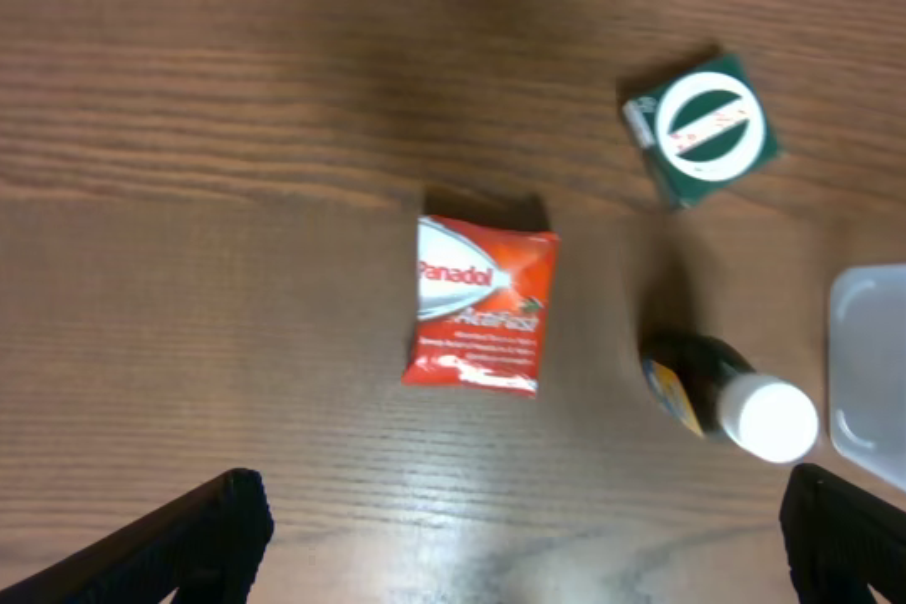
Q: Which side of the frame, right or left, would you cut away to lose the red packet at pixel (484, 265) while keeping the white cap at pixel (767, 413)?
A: left
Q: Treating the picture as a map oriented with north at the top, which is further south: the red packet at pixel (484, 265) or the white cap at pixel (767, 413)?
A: the white cap
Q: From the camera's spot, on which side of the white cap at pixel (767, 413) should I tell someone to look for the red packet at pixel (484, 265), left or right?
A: left
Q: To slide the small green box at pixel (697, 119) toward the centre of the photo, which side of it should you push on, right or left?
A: right
